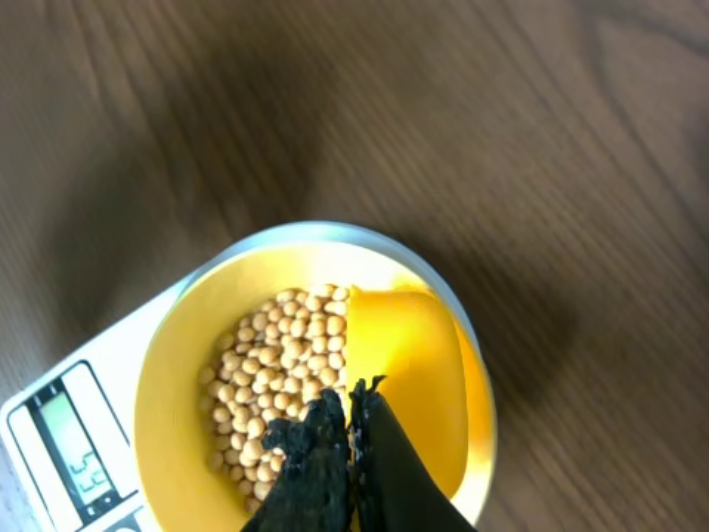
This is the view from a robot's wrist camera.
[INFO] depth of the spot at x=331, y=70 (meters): 0.27
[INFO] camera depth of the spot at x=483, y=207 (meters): 0.25
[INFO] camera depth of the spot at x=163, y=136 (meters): 0.27
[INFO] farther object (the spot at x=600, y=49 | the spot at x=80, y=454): spot at x=600, y=49
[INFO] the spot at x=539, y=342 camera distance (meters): 0.24
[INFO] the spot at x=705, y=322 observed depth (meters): 0.23
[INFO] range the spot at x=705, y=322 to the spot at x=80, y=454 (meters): 0.30
